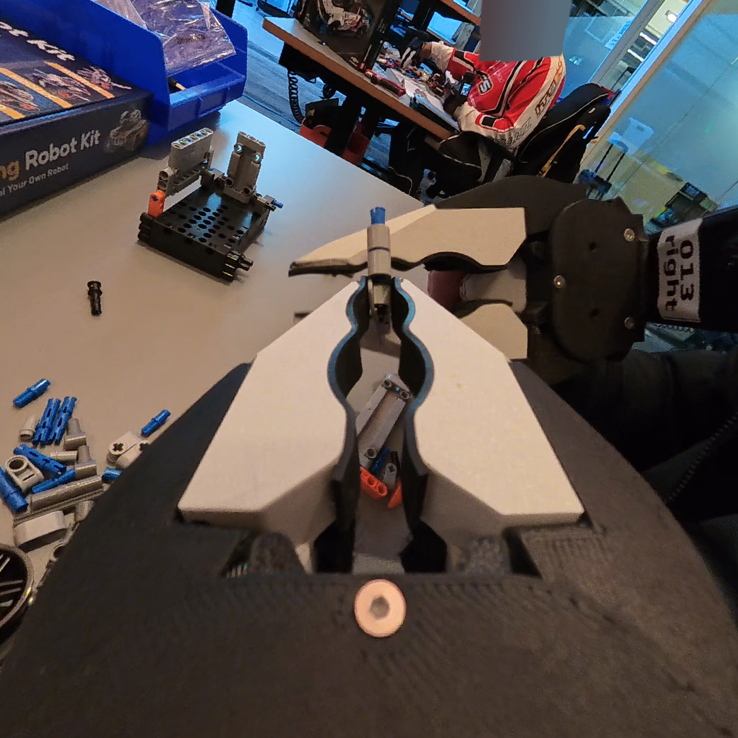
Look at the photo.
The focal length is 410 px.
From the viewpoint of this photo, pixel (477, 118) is 64.7 inches away.
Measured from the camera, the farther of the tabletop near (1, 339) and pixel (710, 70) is pixel (710, 70).
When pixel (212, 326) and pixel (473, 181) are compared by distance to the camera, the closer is pixel (212, 326).
